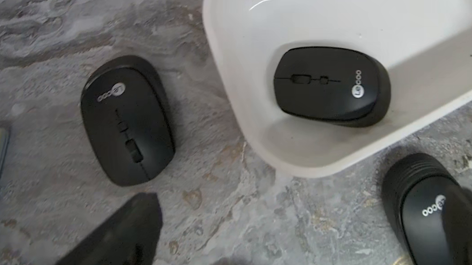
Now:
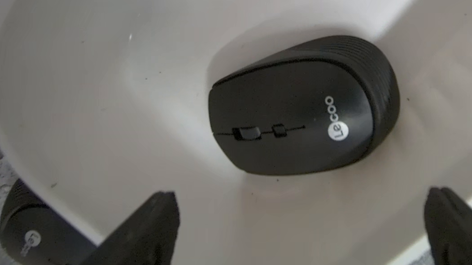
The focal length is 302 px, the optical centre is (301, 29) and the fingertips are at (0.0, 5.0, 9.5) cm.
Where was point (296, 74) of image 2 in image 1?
[345, 54]
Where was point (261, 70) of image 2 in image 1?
[324, 49]
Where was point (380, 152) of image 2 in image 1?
[370, 129]
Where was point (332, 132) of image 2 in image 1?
[354, 91]
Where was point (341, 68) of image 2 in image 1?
[370, 61]
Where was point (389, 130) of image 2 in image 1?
[383, 114]
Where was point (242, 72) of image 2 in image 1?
[311, 46]
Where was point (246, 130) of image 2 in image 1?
[302, 76]
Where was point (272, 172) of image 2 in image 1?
[301, 114]
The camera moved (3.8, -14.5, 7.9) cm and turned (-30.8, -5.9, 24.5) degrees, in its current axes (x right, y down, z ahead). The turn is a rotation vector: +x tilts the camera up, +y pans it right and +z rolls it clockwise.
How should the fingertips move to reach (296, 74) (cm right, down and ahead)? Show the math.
In image 1: (345, 54)
Lens distortion: small
Without the rotation = (345, 54) rotated by (30.8, 5.9, -24.5) degrees = (354, -148)
Parallax in y = -148 - 74 = -222 px
Pixels from centre = -148 - 29 = -177 px
Depth = (focal length · move down - pixels from centre · move ahead) / parallax = (302 · (-14.5) - (-177) · 7.9) / (-222) = (-4379 - (-1398.3)) / (-222) = -2980.7 / (-222) = 13.4 cm
Right of the camera = (x - centre x) · depth / focal length = (296 - 301) · 13.4 / 302 = -0.2 cm
Down from the camera = (y - centre y) · depth / focal length = (74 - 29) · 13.4 / 302 = 2.0 cm
Offset = (right, down, depth) - fingertips = (-0.2, 2.0, 13.4) - (0.0, 5.0, 9.5) = (-0.2, -3.0, 3.9) cm
Between the fingers? no
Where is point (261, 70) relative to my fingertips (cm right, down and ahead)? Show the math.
In image 1: (324, 49)
Lens distortion: small
Without the rotation = (324, 49) rotated by (30.8, 5.9, -24.5) degrees = (329, -142)
Parallax in y = -142 - 70 = -212 px
Pixels from centre = -142 - 29 = -171 px
Depth = (focal length · move down - pixels from centre · move ahead) / parallax = (302 · (-14.5) - (-171) · 7.9) / (-212) = (-4379 - (-1350.9)) / (-212) = -3028.1 / (-212) = 14.3 cm
Right of the camera = (x - centre x) · depth / focal length = (261 - 301) · 14.3 / 302 = -1.9 cm
Down from the camera = (y - centre y) · depth / focal length = (70 - 29) · 14.3 / 302 = 1.9 cm
Offset = (right, down, depth) - fingertips = (-1.9, 1.9, 14.3) - (0.0, 5.0, 9.5) = (-1.9, -3.1, 4.8) cm
Between the fingers? no
